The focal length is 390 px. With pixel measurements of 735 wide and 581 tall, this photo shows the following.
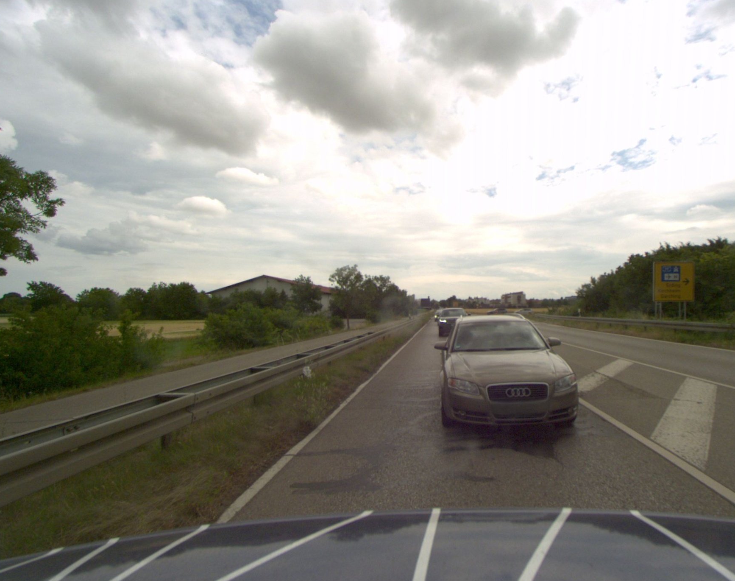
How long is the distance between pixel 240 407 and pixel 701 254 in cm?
3670

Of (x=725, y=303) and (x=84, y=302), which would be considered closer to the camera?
(x=725, y=303)

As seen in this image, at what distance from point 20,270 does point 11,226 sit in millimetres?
1182

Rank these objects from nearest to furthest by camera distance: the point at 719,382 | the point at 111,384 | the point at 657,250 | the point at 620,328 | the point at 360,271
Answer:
the point at 719,382 < the point at 111,384 < the point at 620,328 < the point at 657,250 < the point at 360,271

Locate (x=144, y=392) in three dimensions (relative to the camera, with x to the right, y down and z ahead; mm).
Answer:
(-4974, 2402, 9897)

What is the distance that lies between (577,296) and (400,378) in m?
40.9

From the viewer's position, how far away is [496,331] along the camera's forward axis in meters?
5.85

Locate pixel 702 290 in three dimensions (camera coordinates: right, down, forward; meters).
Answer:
(24.33, -0.12, 24.06)

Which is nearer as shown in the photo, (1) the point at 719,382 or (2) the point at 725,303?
(1) the point at 719,382

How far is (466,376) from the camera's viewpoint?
4.67 meters

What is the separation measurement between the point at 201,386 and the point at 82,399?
222 cm

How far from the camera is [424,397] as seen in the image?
729 centimetres

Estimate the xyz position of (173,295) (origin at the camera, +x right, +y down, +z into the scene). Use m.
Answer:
(-36.54, 1.29, 84.14)

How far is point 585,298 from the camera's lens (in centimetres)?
4371

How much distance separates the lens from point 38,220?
8974mm

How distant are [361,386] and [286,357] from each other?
775 centimetres

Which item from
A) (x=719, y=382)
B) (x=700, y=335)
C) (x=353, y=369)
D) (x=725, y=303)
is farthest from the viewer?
(x=725, y=303)

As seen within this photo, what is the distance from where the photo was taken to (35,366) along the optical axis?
1061 cm

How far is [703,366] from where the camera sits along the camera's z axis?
830 cm

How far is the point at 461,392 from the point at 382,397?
3.47m

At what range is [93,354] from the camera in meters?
11.3

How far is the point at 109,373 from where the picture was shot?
11.2 metres
